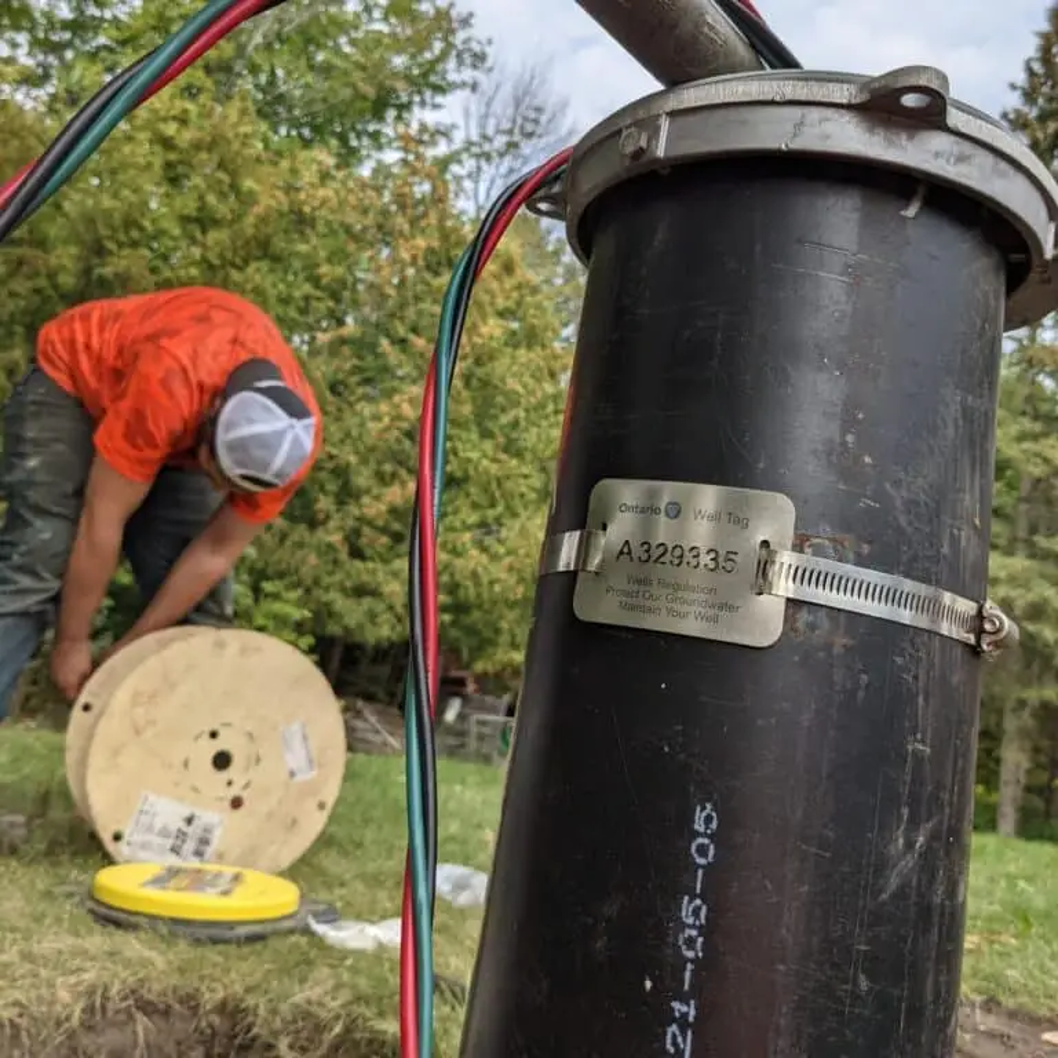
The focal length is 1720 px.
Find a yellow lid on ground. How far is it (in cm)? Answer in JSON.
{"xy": [194, 891], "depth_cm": 262.9}
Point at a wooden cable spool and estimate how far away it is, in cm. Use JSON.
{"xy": [207, 751], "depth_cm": 313.0}
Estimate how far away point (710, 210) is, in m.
1.551
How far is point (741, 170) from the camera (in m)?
1.542
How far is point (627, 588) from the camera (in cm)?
151.0
